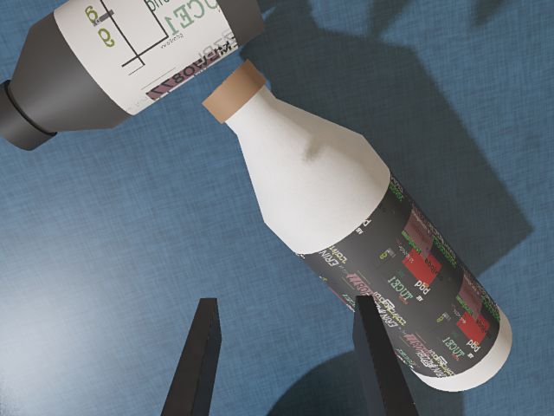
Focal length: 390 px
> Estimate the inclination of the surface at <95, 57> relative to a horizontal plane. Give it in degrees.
3
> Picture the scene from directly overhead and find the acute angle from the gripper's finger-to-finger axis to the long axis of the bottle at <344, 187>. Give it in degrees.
50
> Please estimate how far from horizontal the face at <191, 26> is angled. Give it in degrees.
23
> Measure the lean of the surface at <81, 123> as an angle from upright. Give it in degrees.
31
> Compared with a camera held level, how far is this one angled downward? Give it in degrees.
70
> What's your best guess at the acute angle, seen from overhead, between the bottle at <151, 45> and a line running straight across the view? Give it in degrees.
31
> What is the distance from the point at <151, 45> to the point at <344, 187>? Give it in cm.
10
